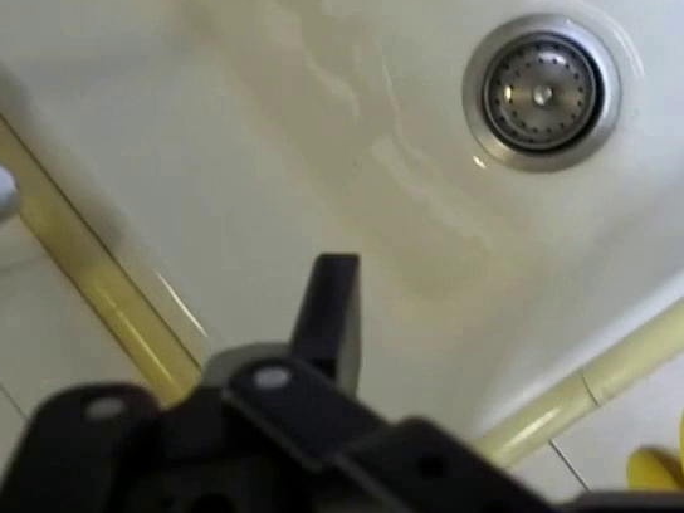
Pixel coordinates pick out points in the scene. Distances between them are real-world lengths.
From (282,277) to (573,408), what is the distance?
265 millimetres

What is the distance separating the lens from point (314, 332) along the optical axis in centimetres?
13.1

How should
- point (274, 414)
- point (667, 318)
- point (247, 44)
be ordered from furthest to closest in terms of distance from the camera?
point (247, 44) → point (667, 318) → point (274, 414)

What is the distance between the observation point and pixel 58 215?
59.4 cm

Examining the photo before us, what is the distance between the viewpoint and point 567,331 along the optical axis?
1.786 ft

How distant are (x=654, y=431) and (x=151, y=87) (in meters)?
0.424

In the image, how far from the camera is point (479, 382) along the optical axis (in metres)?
0.591

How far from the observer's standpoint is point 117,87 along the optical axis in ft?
2.168

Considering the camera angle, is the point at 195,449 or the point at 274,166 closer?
the point at 195,449

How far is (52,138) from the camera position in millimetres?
608

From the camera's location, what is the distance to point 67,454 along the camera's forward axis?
10.4cm

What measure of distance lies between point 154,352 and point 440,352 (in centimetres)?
21.0

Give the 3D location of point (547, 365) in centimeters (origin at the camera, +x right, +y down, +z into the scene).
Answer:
(11.8, 6.2, 52.6)

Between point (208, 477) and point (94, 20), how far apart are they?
62.0 cm

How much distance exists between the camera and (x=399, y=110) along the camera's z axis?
67.1cm

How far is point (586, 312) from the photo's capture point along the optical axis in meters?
0.543

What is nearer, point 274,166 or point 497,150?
point 497,150

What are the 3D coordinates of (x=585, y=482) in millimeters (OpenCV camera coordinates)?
(132, 122, 499)

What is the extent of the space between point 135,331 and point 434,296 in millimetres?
221

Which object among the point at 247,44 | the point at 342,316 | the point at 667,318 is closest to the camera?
the point at 342,316

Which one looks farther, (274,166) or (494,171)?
(274,166)

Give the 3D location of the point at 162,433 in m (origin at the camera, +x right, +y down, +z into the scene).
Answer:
(-0.021, 0.021, 0.114)
